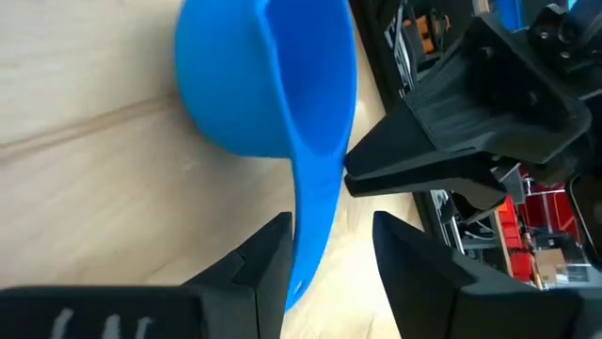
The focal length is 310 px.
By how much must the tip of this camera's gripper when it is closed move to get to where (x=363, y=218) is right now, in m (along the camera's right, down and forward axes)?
(0.036, 0.018, 0.123)

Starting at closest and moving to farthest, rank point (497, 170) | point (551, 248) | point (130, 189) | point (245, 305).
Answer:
1. point (245, 305)
2. point (130, 189)
3. point (497, 170)
4. point (551, 248)

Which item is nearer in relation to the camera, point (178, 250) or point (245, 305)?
point (245, 305)

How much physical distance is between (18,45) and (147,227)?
6.0 cm

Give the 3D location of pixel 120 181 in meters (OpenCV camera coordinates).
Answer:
(-0.057, 0.003, 0.094)

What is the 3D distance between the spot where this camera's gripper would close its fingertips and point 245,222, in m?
0.043

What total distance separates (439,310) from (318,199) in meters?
0.061

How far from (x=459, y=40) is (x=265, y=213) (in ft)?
0.373

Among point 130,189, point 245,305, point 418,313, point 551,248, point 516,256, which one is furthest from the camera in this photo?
point 551,248

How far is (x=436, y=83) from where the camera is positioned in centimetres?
12.6

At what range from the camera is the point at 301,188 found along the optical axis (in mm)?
101

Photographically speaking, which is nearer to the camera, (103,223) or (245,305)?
(245,305)

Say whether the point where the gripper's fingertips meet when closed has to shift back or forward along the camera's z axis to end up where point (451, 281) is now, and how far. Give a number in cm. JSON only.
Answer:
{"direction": "back", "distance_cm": 5.0}

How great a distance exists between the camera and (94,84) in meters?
0.093

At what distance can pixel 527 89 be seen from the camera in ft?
0.357

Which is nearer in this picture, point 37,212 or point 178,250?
point 37,212

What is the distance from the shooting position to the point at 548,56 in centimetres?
10.3

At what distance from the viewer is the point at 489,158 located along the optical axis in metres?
0.151

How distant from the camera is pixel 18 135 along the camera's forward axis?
0.076 meters

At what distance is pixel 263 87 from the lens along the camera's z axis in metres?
0.089

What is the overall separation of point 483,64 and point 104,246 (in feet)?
0.495

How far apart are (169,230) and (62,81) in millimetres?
54

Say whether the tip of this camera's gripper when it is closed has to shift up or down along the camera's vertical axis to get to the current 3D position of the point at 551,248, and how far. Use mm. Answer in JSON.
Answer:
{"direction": "down", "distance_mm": 767}

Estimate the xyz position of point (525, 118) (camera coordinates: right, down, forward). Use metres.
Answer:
(0.082, -0.019, 0.111)

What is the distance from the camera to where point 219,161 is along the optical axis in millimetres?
128

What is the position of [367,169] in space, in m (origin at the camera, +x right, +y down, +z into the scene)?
(0.027, -0.001, 0.127)

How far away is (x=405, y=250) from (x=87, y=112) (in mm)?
99
